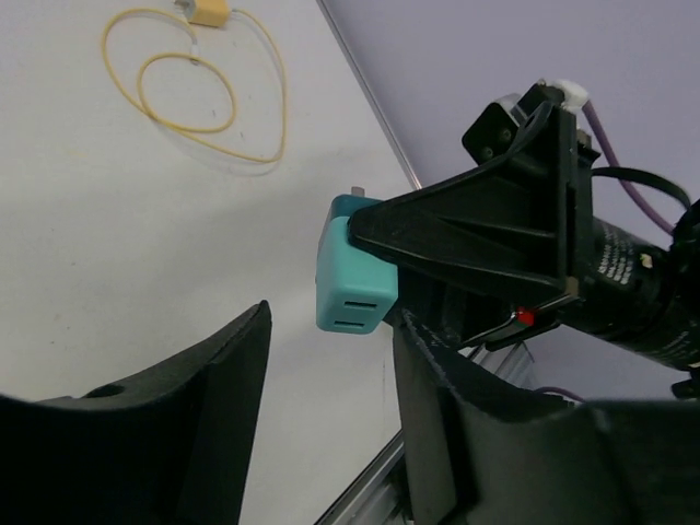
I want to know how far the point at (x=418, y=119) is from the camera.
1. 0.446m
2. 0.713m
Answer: 2
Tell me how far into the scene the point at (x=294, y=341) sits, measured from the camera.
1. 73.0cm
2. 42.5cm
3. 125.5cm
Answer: 2
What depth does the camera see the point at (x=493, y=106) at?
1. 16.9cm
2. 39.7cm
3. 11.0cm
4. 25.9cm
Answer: 4
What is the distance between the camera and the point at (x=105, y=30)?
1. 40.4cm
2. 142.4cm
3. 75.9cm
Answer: 1
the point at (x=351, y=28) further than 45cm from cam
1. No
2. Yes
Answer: 2
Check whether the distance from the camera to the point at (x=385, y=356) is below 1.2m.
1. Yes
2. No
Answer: 1
